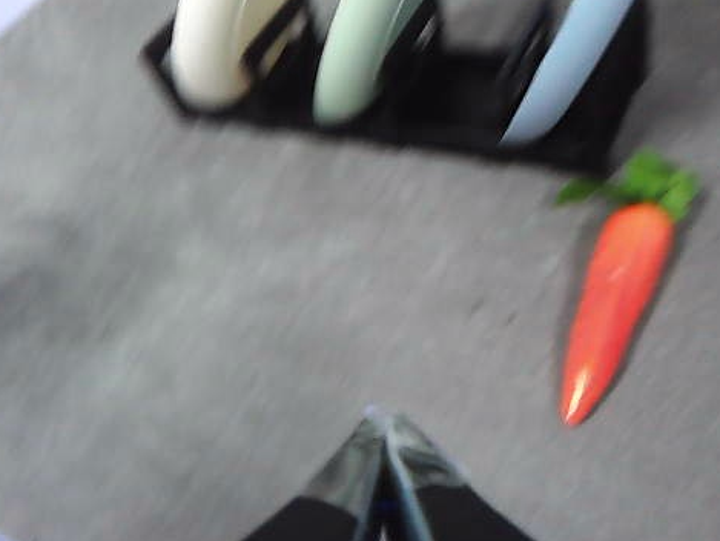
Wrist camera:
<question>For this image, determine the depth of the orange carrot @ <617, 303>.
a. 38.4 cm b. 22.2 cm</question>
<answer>a</answer>
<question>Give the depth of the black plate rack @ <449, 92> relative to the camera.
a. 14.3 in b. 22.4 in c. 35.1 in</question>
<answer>b</answer>
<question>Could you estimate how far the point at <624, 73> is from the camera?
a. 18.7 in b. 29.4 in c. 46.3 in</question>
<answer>a</answer>
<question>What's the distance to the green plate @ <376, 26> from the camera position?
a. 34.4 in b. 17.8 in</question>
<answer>b</answer>
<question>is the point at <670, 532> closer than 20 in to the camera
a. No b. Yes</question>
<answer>b</answer>
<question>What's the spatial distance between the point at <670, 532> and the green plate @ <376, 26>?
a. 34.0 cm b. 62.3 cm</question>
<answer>a</answer>
